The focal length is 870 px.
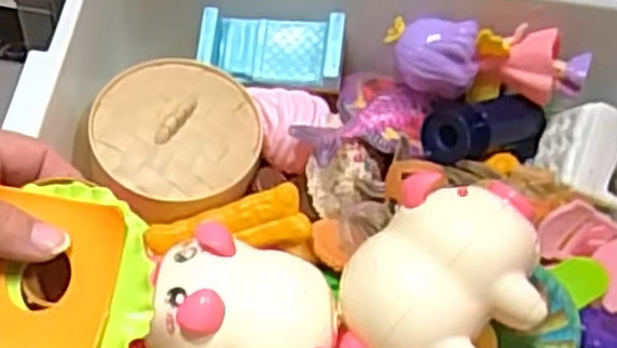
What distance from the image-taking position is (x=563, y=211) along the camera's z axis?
1.587ft

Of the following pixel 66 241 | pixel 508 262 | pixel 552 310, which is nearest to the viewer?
pixel 66 241

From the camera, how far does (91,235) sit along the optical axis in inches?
12.45

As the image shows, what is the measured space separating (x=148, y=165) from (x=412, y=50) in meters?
0.168

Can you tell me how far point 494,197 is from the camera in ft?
1.376

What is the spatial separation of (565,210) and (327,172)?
127mm

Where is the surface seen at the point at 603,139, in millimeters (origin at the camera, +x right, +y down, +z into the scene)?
(157, -18, 500)

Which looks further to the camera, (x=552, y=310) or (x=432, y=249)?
(x=552, y=310)

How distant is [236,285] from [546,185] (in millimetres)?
192

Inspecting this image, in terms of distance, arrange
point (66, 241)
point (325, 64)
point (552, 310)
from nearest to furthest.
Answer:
point (66, 241) → point (552, 310) → point (325, 64)

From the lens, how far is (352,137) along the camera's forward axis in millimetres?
513

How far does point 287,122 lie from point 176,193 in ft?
0.273

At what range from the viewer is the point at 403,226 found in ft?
1.376

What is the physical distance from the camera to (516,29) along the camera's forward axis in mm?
514

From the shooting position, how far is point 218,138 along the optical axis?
1.591 feet

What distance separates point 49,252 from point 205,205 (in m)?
0.164

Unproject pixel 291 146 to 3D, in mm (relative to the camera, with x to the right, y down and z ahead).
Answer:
(-10, -16, 509)

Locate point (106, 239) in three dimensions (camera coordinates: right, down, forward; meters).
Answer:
(-0.075, 0.024, 0.316)

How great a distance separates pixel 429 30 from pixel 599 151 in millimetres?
113

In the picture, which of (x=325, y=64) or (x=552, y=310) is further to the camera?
(x=325, y=64)

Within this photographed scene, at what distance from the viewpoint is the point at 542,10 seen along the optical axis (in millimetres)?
520

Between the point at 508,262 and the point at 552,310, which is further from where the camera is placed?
the point at 552,310

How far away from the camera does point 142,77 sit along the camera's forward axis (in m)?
0.497
